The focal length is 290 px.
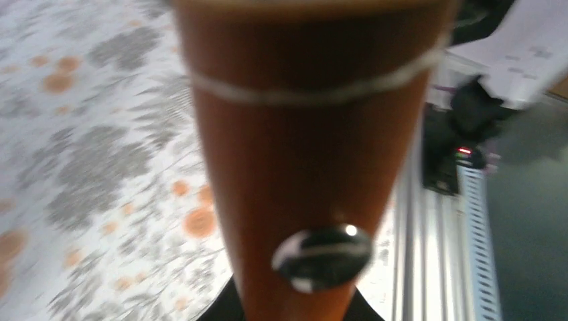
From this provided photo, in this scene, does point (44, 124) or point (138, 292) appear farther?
point (44, 124)

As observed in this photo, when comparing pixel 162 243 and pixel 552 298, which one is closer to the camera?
pixel 162 243

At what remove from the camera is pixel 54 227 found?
13.07 inches

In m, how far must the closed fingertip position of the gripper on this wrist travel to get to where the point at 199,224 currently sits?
0.30

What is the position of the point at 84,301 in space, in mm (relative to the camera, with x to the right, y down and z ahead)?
(-213, 151, 304)

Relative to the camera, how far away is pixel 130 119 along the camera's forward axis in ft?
1.39

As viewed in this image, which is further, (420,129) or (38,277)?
(420,129)

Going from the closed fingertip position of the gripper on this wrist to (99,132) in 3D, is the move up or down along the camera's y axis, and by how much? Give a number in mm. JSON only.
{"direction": "up", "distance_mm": 72}

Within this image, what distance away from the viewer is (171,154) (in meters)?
0.41

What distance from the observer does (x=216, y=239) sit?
0.37 meters

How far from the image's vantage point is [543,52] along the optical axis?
355mm

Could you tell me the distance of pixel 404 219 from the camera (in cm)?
44.6

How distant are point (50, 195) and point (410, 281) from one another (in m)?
0.48

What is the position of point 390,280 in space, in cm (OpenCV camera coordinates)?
(14.4, 16.5, 39.2)

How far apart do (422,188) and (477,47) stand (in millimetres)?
440

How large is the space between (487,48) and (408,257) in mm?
569

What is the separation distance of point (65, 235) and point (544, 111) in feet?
3.11

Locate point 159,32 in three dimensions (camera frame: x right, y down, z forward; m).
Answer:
(-0.229, -0.233, 0.526)

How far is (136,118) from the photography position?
42.8 cm

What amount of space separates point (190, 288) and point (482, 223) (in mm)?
455

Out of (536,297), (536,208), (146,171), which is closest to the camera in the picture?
(146,171)

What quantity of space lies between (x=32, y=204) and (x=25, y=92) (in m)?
0.18

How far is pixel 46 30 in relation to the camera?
47.2cm

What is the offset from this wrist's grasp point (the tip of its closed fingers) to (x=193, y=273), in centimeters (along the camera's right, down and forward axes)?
(-11.0, 10.0, 24.7)

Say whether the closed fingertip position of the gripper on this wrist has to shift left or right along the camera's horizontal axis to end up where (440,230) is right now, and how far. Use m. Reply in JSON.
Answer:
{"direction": "right", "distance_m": 0.239}

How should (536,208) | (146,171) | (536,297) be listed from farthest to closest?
(536,208) > (536,297) > (146,171)

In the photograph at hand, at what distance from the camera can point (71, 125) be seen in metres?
0.40
